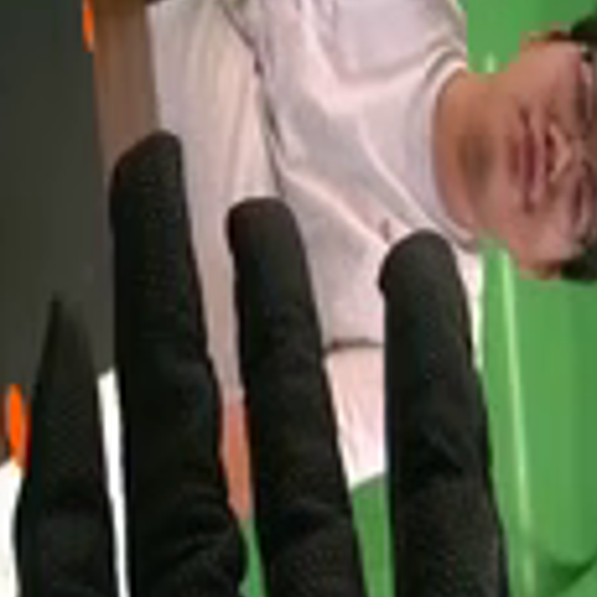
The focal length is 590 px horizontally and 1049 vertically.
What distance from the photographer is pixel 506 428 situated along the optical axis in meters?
1.288

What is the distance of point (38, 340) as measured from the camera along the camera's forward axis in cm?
24.1

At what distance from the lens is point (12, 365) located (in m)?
0.220

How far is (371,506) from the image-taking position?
4.256ft

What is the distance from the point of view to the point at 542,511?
127.5cm

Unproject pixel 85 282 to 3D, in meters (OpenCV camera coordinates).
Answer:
(-0.106, -0.004, 0.288)

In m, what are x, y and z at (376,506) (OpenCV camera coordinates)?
(0.171, 0.260, 1.296)

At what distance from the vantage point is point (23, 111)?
24.8 cm

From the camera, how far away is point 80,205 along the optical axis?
29.3 centimetres

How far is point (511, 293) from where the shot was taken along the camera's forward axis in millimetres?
1298

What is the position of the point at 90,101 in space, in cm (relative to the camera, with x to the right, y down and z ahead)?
(-11.3, -6.0, 31.7)

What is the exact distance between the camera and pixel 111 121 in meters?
0.346
